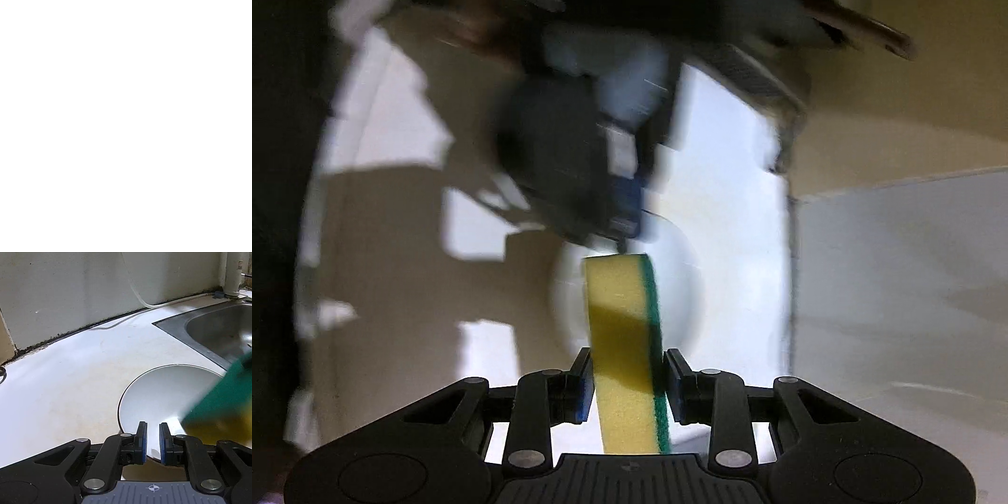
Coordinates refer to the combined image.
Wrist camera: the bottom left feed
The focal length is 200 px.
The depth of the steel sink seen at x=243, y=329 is 55 cm.
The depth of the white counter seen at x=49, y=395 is 29 cm.
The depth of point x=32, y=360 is 37 cm.
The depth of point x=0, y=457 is 21 cm.
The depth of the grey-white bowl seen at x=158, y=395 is 20 cm.
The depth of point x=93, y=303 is 41 cm.
